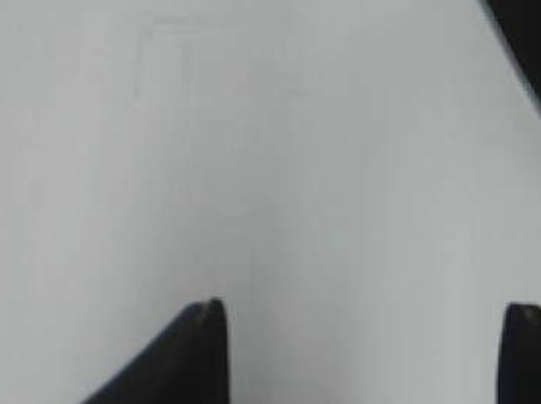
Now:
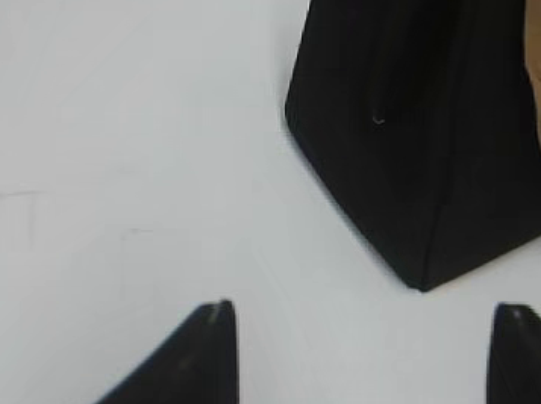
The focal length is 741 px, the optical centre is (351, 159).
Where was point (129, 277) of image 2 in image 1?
[286, 140]
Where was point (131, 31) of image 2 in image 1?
out of view
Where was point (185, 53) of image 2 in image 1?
out of view
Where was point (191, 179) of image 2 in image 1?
[353, 23]
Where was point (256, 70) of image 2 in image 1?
out of view
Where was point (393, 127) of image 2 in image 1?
out of view
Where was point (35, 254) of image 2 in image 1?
[188, 105]
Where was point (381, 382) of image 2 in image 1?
out of view
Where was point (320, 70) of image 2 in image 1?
out of view
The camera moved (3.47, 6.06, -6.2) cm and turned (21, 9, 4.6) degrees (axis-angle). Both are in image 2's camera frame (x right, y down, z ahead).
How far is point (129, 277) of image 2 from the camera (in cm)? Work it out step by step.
Same point in image 1: (286, 140)
Lens distortion: small
Corrected for the turn = (286, 140) rotated by (-21, -9, -4.6) degrees = (167, 437)
Shift in y = 437 − 277 = 160 px
Pixels from centre = 437 − 159 = 278 px
Depth = (focal length × move down − pixels from centre × move ahead) / shift = (741 × 6.06 − 278 × (-6.2)) / 160 = (4490.46 − (-1723.6)) / 160 = 6214.06 / 160 = 38.8 cm
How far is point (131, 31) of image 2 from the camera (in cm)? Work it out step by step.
Same point in image 1: out of view, so can't triangulate
Depth ≈ 51.1 cm
